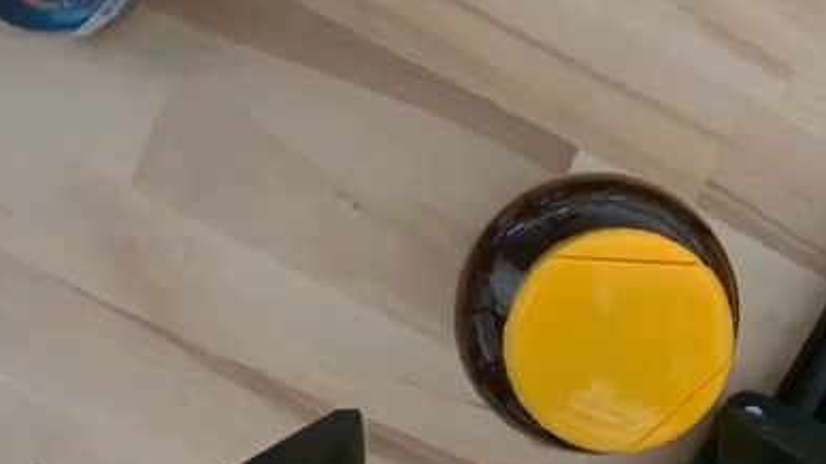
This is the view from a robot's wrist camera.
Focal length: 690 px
**Estimate how far the yellow-capped amber bottle @ 601,324 sits to the left or right of the gripper tips.**
13 millimeters to the right.

**What vertical jog, in the tool frame, puts the fingertips in line with the yellow-capped amber bottle @ 601,324?**
4 millimeters up.

**What's the approach-axis offset to the yellow-capped amber bottle @ 601,324 from the fingertips?
(A) 77 millimeters (B) 36 millimeters (C) 352 millimeters (D) 165 millimeters**
B

